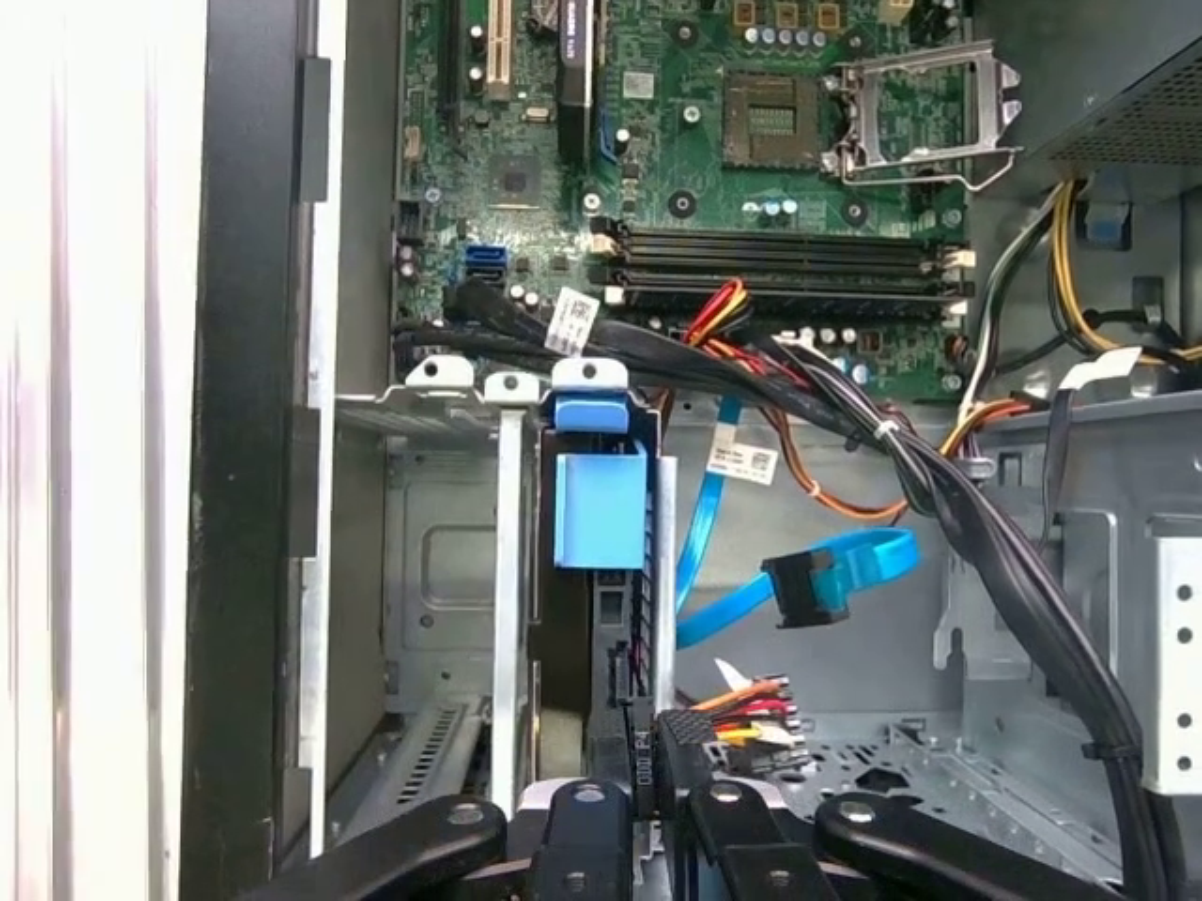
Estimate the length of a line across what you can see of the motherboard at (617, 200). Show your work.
Physical size ≈ 24.1 cm
Edges: (397, 200), (964, 200)
Size in pixels = 964 - 397 = 567 px
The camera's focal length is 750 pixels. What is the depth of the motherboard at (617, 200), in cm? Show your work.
Distance from the camera = focal length · physical size / size in pixels = 750 · 24.1 / 567 = 31.9 cm
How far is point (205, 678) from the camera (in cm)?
14.9
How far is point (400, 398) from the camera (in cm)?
18.1
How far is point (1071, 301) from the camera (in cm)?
29.5
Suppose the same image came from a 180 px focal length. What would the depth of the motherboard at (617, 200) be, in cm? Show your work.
Distance from the camera = focal length · physical size / size in pixels = 180 · 24.1 / 567 = 7.7 cm
